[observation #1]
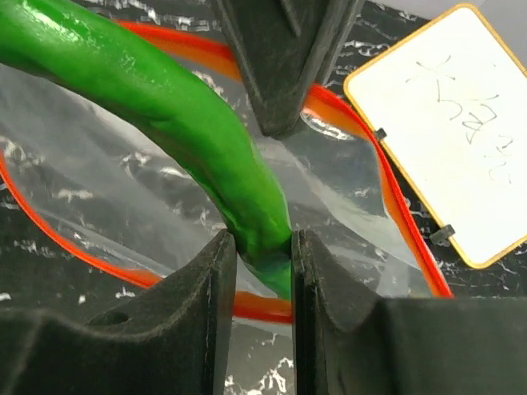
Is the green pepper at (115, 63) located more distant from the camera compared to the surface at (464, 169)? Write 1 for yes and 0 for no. 0
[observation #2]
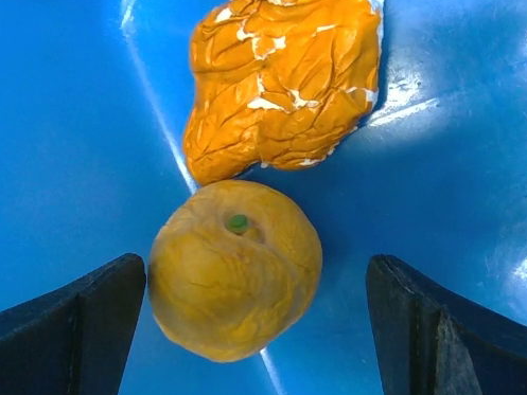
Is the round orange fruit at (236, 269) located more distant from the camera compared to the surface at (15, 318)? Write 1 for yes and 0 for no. 1
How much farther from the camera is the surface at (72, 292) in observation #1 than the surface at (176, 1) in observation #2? 0.193 metres
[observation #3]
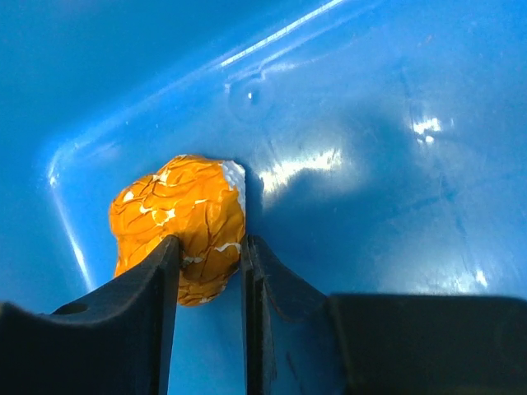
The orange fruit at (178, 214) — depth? approximately 0.137 metres
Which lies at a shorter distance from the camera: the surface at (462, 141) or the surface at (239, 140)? the surface at (462, 141)
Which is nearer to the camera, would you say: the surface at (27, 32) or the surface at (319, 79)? the surface at (27, 32)
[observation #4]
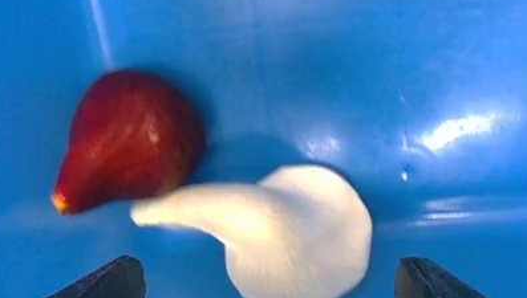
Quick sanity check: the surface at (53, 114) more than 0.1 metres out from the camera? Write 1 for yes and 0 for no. 1
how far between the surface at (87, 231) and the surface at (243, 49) approximately 0.093 metres
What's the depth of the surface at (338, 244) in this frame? approximately 0.222 metres
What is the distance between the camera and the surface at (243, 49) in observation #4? approximately 0.231 metres
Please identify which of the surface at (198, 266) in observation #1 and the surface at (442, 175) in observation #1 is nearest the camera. the surface at (198, 266) in observation #1
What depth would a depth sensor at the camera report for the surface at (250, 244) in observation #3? approximately 0.128 metres
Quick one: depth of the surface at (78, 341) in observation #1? approximately 0.041 metres
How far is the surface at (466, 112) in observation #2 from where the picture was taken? approximately 0.147 metres
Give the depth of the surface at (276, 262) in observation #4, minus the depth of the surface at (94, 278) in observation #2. 0.094 metres
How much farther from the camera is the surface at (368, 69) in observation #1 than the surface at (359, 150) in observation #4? 0.320 metres
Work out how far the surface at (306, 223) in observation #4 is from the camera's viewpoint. approximately 0.221 metres
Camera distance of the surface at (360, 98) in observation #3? approximately 0.139 metres
